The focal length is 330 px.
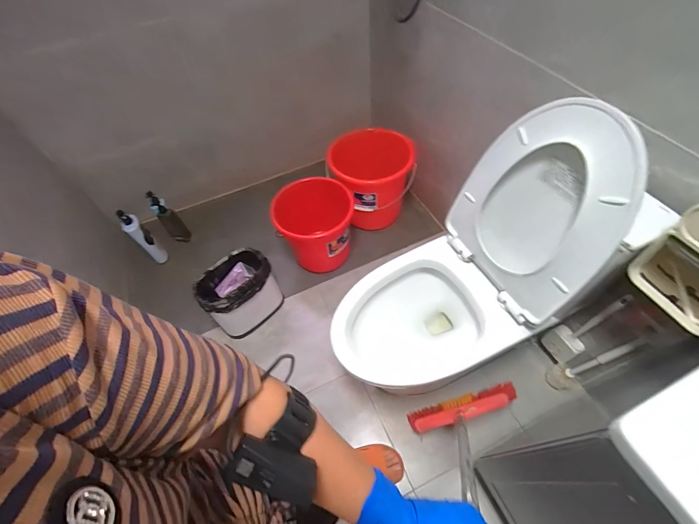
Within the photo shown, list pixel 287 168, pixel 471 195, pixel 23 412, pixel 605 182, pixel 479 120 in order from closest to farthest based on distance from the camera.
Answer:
1. pixel 23 412
2. pixel 605 182
3. pixel 471 195
4. pixel 479 120
5. pixel 287 168

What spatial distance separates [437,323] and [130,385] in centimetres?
99.5

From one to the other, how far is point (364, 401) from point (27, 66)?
152.9 centimetres

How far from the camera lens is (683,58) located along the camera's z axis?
0.926 metres

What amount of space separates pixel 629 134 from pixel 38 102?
1691mm

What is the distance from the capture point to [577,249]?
64.9cm

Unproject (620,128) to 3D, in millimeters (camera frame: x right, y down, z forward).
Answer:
(443, -219, 535)

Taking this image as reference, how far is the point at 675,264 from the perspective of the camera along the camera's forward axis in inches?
26.55

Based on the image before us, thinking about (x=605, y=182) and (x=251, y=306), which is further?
(x=251, y=306)

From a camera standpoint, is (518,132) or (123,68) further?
(123,68)

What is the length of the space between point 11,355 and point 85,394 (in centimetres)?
3.8

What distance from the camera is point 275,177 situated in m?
1.811

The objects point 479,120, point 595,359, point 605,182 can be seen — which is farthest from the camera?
point 479,120

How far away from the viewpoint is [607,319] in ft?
3.123

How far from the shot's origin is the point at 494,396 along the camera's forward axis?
0.922m

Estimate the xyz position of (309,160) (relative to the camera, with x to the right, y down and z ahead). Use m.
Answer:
(-0.233, -0.585, 1.886)

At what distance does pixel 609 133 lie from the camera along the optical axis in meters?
0.548

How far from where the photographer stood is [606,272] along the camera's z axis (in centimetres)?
66.6

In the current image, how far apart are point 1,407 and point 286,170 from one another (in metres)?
1.770

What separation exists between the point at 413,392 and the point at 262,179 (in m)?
1.268

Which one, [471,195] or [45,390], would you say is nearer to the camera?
[45,390]

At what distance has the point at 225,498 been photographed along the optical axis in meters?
0.333

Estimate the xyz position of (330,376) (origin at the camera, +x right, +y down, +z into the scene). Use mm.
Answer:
(-66, 411, 1173)
